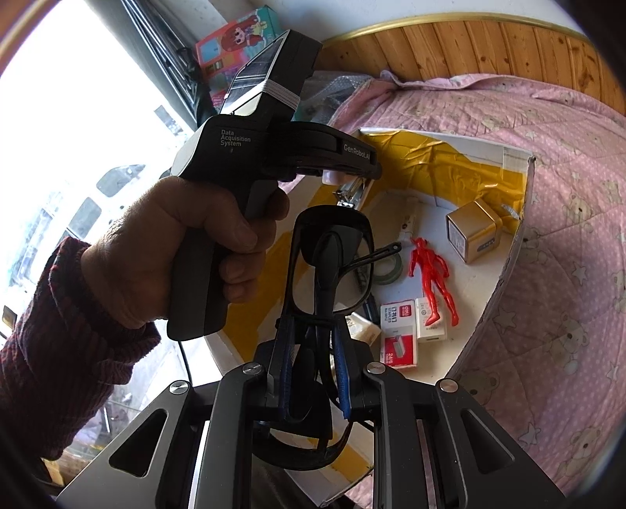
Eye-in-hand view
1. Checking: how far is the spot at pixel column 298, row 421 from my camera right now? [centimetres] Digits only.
9.6
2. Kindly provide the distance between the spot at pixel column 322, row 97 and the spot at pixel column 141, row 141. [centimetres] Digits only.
397.1
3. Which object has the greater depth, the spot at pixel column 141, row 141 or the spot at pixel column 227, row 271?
spot at pixel column 141, row 141
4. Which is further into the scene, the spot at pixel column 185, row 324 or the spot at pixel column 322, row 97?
spot at pixel column 322, row 97
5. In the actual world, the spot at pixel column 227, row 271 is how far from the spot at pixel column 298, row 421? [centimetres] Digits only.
9.3
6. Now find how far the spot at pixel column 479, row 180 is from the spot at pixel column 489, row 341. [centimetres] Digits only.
17.0
